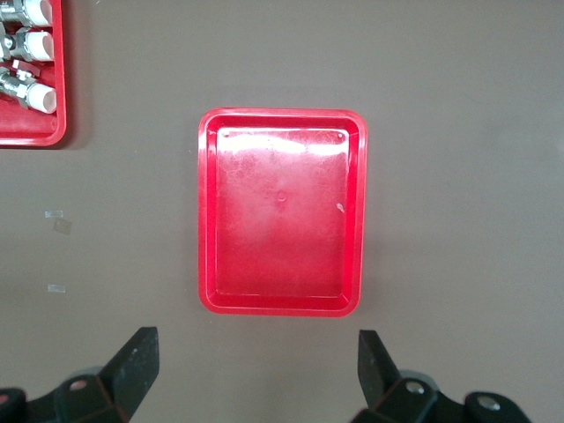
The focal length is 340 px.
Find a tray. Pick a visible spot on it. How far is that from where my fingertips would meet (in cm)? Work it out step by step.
Where the fingertips would meet: at (261, 337), depth ≈ 16.4 cm
Tray: at (283, 171), depth ≈ 56.7 cm
Forward = object depth − fingertip depth = 56.7 − 16.4 = 40.3 cm
Right of the fingertips ≈ 0.9 cm
Down from the fingertips ≈ -12.8 cm
Distance = √(forward² + right² + down²) = √(40.3² + 0.9² + (-12.8)²) = 42.3 cm
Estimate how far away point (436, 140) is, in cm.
55.8
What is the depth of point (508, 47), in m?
0.54
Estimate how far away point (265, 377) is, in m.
0.60
